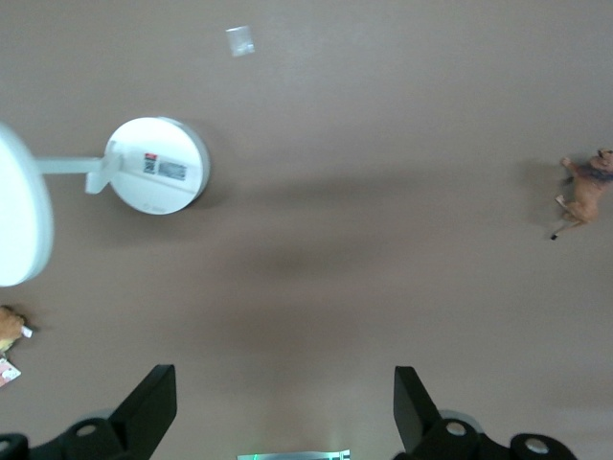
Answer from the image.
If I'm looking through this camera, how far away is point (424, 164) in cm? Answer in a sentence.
In camera coordinates, point (424, 164) has a depth of 48.1 cm.
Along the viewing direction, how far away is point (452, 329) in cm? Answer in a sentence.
Along the camera's viewing axis, point (452, 329) is 56.0 cm out.
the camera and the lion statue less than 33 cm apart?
No.
